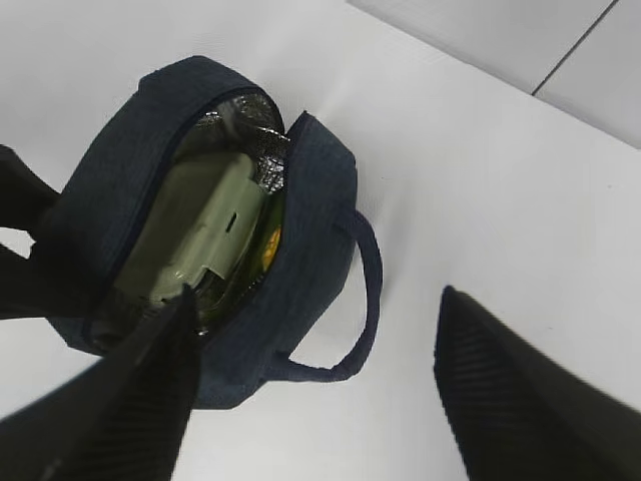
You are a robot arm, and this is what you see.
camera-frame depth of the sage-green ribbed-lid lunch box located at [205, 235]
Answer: 14.6 inches
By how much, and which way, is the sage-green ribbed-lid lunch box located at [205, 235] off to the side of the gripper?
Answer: left 3.2 inches
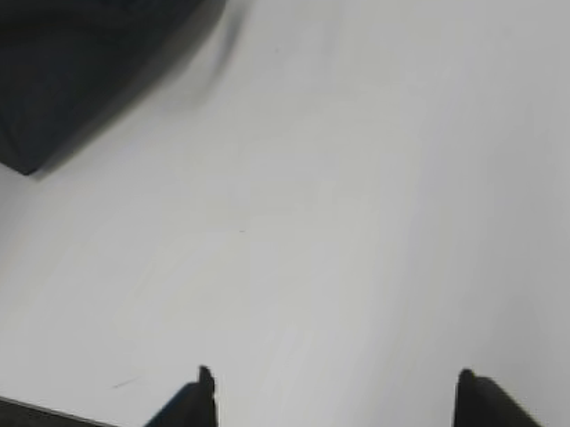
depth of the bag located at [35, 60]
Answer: 15.2 inches
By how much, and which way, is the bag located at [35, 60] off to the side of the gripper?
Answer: left 6.4 inches
